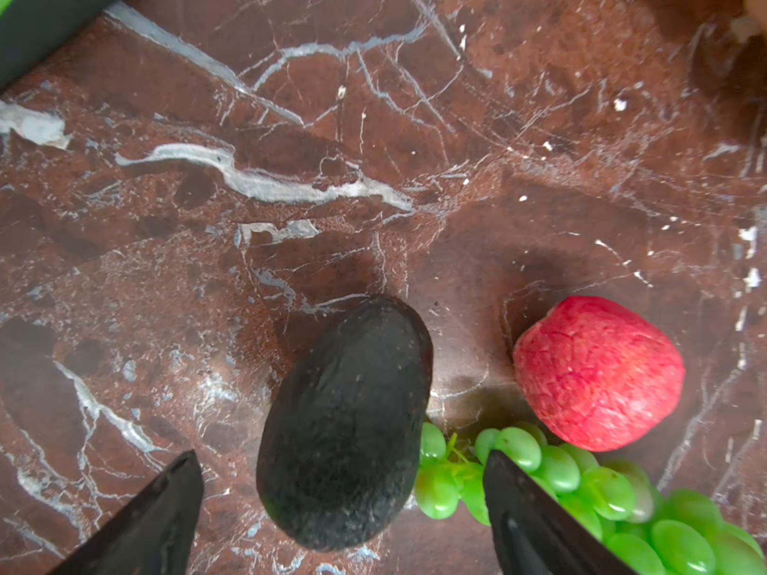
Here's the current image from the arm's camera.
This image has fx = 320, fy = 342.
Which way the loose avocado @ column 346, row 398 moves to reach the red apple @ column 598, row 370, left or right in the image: right.
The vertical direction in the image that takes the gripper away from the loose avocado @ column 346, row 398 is down.
